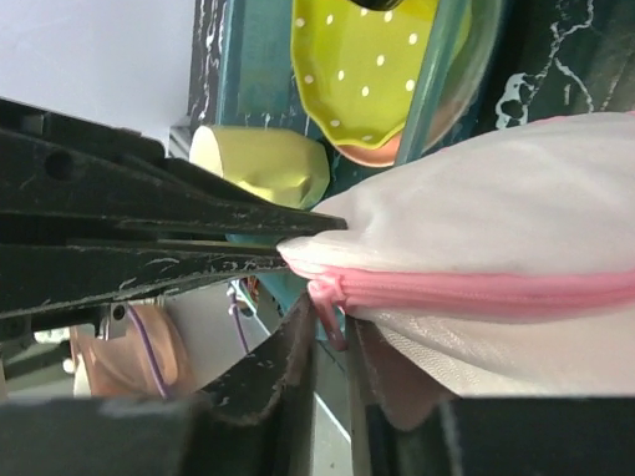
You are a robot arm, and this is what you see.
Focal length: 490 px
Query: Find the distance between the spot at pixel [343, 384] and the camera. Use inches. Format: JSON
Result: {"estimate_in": 19.1}
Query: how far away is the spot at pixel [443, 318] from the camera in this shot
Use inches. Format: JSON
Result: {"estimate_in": 5.0}
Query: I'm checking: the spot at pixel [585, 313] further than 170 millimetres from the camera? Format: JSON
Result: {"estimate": false}
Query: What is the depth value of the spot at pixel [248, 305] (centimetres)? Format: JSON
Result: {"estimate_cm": 64.5}
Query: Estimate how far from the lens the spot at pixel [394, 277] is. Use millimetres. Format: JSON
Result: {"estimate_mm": 127}
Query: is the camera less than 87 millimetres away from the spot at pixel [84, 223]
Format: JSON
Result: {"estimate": false}
